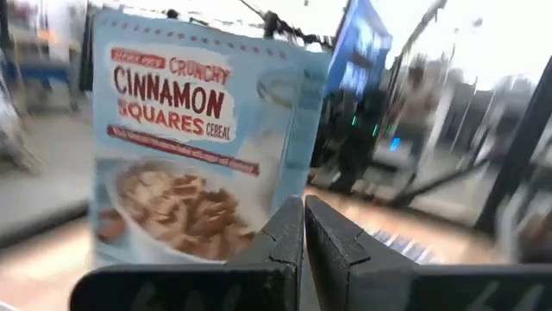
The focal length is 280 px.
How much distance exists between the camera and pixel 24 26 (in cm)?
337.0

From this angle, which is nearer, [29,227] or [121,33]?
[121,33]

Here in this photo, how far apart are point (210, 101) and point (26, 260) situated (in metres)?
0.28

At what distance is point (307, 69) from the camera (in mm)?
232

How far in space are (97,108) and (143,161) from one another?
7.0cm

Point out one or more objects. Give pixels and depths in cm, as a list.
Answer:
- cereal (186,148): 27.1 cm

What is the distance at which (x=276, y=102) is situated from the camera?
0.24 meters

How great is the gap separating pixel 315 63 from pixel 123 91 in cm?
18.4

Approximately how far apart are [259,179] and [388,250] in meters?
0.20

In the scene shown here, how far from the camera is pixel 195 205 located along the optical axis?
0.29 meters

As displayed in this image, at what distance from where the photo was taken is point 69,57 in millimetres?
3939

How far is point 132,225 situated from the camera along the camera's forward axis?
30.6 centimetres

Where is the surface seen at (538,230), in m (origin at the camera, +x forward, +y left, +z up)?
(0.658, -0.619, -0.171)

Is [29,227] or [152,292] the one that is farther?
[29,227]

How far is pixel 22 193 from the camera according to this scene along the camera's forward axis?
6.080 feet

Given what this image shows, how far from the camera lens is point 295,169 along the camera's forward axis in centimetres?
25.5

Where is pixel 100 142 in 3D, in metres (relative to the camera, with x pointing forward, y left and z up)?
(0.291, 0.187, 0.017)

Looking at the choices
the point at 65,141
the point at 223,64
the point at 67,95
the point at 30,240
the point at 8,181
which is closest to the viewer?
the point at 223,64
